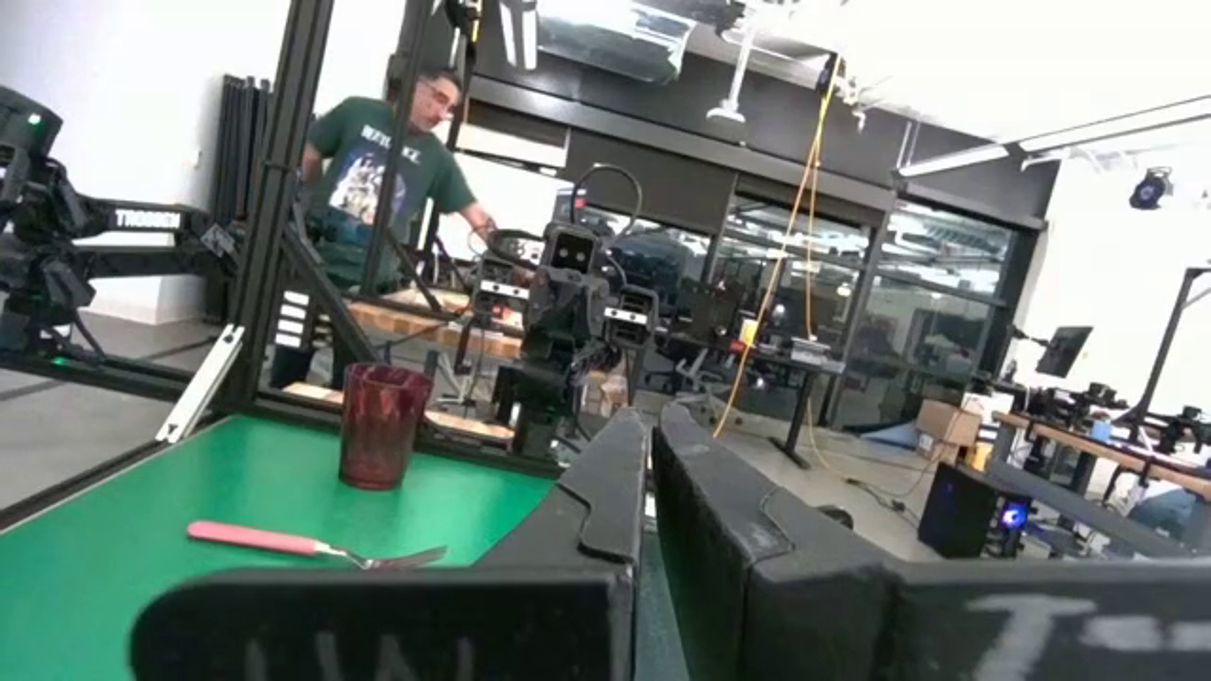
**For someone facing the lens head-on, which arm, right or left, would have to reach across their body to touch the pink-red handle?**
left

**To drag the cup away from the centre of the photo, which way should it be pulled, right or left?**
left

